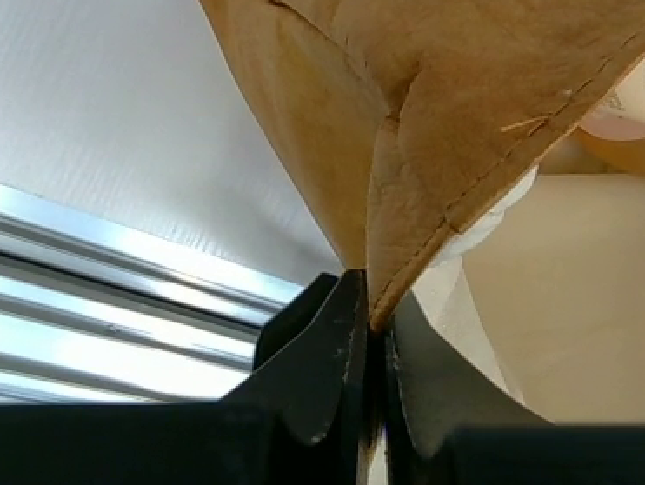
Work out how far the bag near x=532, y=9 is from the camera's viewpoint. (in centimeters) It's about 11.2 centimeters away.
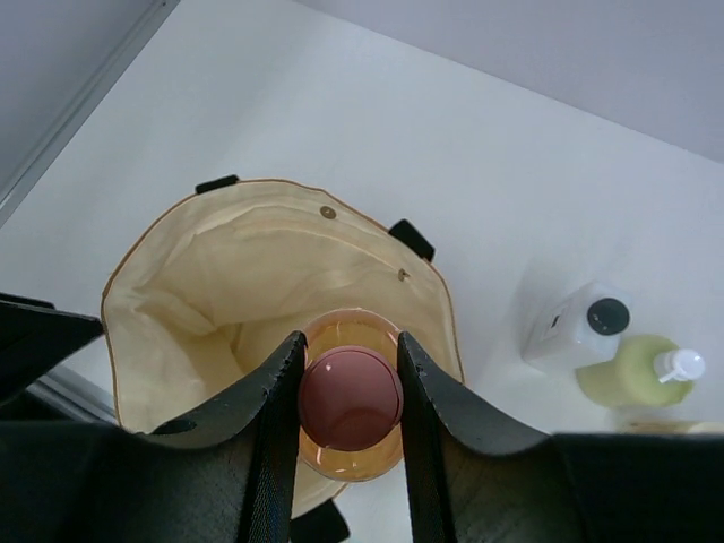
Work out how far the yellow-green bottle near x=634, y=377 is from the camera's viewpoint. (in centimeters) It's about 46.0 centimeters away.
